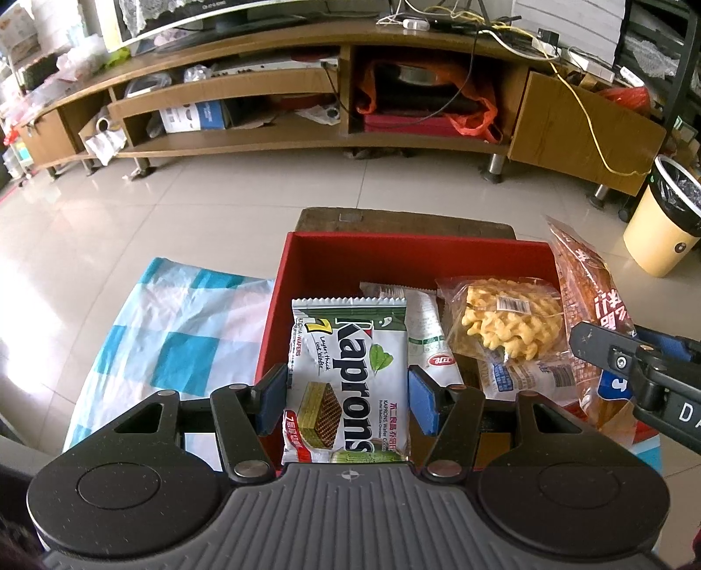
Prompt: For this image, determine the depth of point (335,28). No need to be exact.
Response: The distance from the camera to point (335,28) is 0.57 meters.

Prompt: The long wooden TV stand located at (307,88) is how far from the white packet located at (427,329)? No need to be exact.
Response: The white packet located at (427,329) and the long wooden TV stand located at (307,88) sit about 0.61 meters from each other.

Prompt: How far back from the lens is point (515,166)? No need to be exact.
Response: The camera depth at point (515,166) is 0.87 meters.

